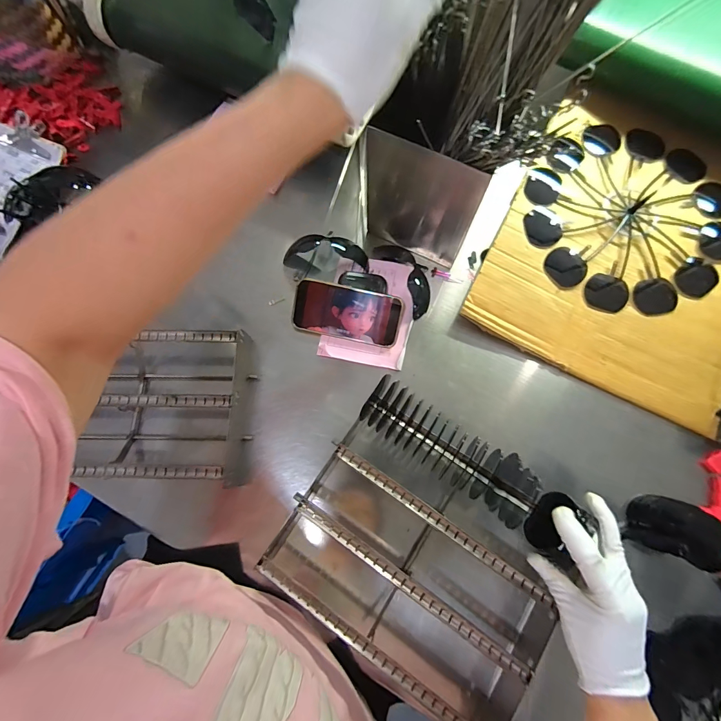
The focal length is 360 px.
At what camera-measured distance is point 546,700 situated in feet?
1.617

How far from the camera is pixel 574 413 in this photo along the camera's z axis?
0.525m

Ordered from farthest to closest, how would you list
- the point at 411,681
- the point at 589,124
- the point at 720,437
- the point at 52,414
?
the point at 589,124, the point at 720,437, the point at 411,681, the point at 52,414

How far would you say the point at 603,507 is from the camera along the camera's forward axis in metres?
0.369

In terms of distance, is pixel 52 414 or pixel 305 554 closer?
pixel 52 414

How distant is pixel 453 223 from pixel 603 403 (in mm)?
346

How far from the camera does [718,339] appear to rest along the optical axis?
526 millimetres

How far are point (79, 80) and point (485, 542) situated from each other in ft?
3.452

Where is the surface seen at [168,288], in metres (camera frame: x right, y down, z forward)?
(-0.134, -0.050, 0.253)

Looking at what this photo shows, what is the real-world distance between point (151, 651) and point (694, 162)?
0.903 m

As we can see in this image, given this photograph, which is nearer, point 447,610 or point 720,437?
point 447,610

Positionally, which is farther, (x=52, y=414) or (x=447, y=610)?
(x=447, y=610)

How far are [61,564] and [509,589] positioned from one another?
67.5 cm

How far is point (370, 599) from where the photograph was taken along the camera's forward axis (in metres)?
0.485

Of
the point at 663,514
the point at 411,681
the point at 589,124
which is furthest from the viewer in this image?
the point at 589,124

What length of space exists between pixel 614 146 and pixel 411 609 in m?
0.758

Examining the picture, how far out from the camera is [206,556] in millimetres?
470

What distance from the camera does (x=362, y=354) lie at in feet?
1.774

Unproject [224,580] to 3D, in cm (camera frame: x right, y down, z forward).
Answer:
(-15.3, 24.8, 41.0)

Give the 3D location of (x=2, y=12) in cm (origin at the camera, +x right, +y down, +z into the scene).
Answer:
(-55.8, -54.2, 56.5)

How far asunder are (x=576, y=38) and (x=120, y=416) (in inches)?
35.07

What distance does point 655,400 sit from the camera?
509 mm

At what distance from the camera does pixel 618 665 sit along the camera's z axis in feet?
1.036
